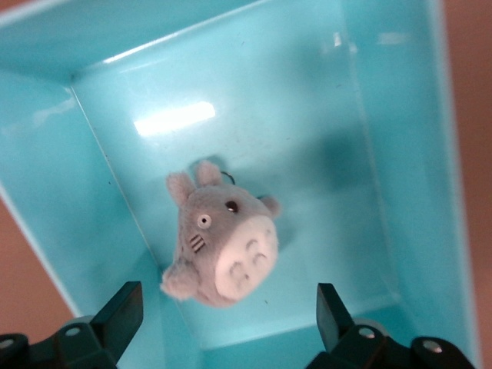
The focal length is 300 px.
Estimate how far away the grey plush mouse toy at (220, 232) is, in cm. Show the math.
True size: about 9.0 cm
Opposite edges: (216, 307), (224, 183)
Size in the image = sqrt((224 - 216)^2 + (307 - 183)^2) = 124 px
Distance = focal length * true size / size in the image = 300 * 9.0 / 124 = 21.8 cm
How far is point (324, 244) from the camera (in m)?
0.279
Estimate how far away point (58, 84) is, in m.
0.226
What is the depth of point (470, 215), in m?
0.269
